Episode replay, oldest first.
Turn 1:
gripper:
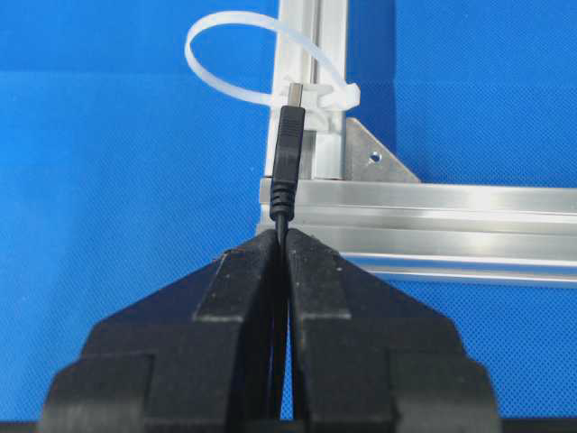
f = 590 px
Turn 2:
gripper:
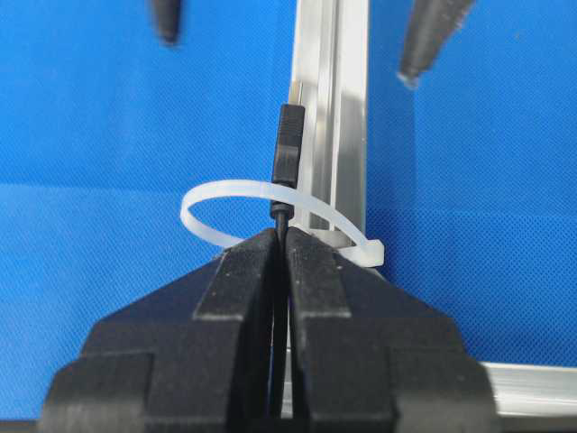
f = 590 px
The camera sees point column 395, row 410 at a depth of sixty-four millimetres.
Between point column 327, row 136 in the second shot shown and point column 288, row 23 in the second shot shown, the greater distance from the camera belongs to point column 288, row 23 in the second shot shown.
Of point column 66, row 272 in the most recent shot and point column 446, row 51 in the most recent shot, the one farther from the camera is point column 446, row 51 in the most recent shot.
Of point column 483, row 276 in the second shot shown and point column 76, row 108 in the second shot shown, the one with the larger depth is point column 76, row 108 in the second shot shown.
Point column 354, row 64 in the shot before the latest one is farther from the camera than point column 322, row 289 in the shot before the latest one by one hundred seventy-seven millimetres.
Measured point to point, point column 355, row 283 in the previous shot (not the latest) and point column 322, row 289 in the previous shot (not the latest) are seven millimetres apart.
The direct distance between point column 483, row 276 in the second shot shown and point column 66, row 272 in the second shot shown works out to one hundred sixty-three millimetres.
